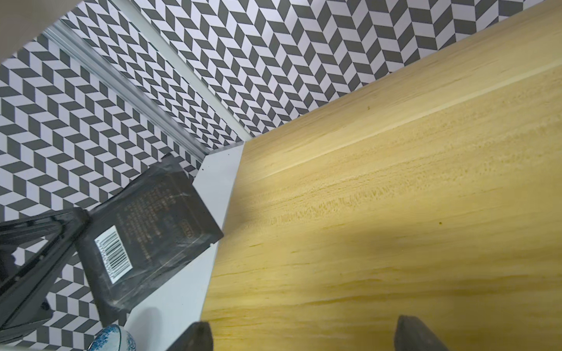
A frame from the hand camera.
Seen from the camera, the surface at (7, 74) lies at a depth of 19 inches.
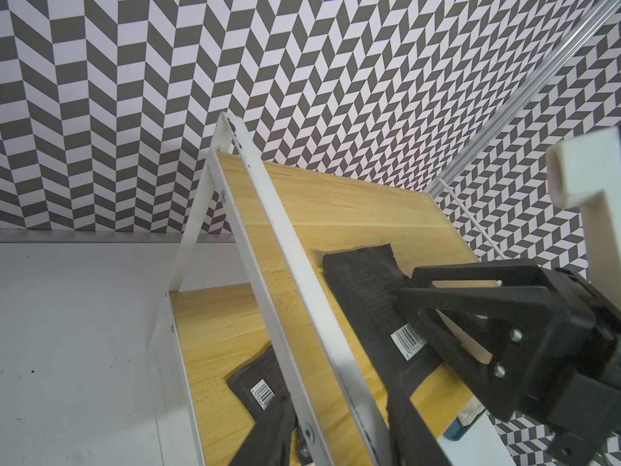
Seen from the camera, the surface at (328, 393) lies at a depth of 5 inches.
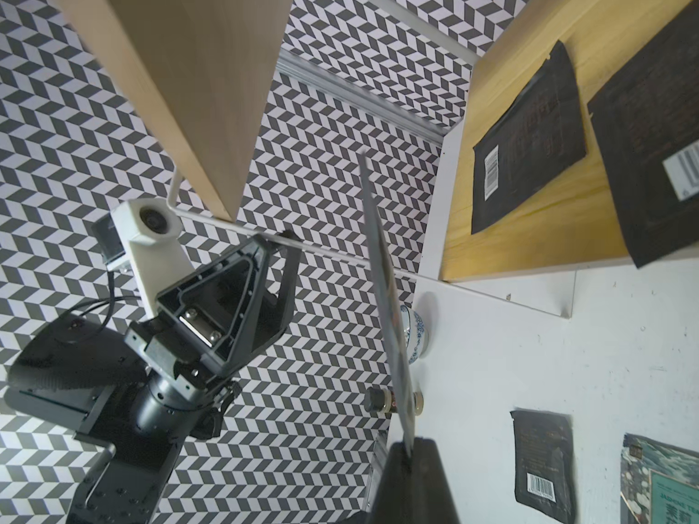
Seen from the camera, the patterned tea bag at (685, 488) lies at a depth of 7 inches.
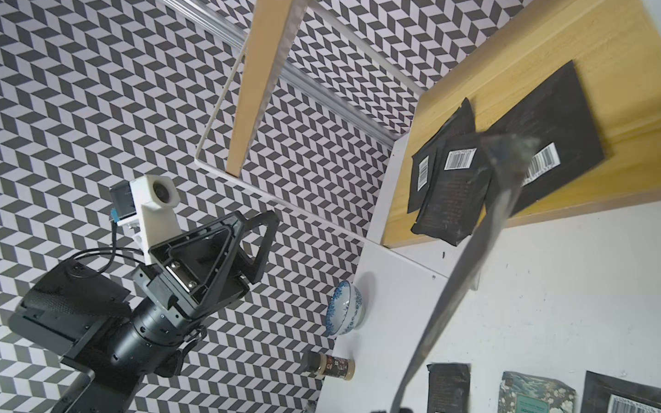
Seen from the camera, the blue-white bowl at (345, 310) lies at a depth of 25 inches.
